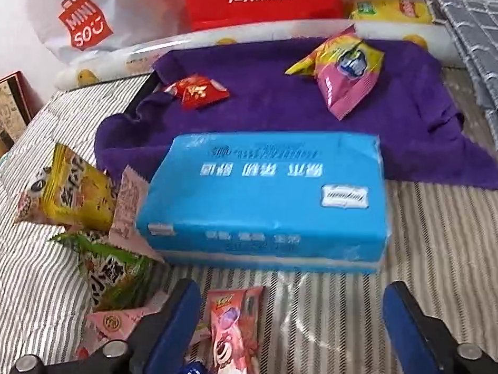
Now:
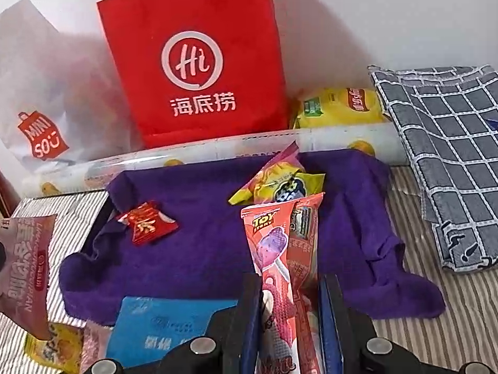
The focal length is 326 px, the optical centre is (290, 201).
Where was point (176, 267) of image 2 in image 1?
[227, 128]
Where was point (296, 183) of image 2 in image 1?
[358, 53]
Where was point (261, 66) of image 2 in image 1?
out of view
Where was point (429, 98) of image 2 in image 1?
[477, 12]
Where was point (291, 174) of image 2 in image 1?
[354, 44]
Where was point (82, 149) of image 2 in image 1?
[127, 34]
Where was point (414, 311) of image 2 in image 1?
[476, 180]
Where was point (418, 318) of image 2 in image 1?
[480, 188]
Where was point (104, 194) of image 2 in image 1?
[145, 79]
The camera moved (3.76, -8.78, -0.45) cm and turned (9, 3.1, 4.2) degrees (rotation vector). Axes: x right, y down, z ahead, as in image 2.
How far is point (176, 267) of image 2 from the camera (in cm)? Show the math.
In image 1: (227, 128)
Lens distortion: too large to triangulate
Depth by eye ≈ 33.0 cm
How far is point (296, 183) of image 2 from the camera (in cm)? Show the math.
In image 1: (358, 53)
Lens distortion: too large to triangulate
Depth by eye ≈ 33.4 cm
